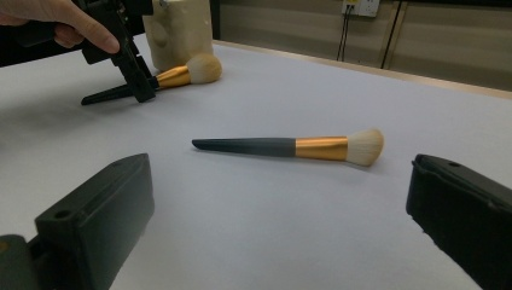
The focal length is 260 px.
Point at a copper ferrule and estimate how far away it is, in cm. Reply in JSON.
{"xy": [327, 148], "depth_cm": 23.5}
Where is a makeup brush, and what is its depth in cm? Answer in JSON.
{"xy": [356, 148], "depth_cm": 22.8}
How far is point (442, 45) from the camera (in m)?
1.241
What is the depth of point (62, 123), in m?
0.295
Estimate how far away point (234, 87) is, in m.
0.377
